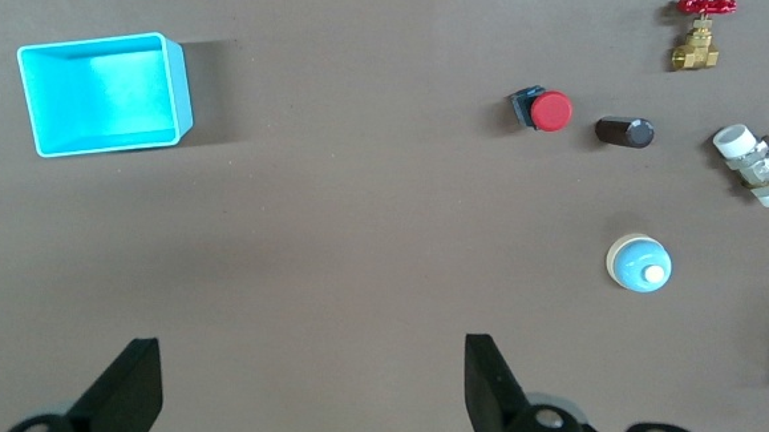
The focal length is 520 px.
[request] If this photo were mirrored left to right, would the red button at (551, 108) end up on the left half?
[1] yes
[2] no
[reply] 1
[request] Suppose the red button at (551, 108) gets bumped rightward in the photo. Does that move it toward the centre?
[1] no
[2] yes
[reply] 1
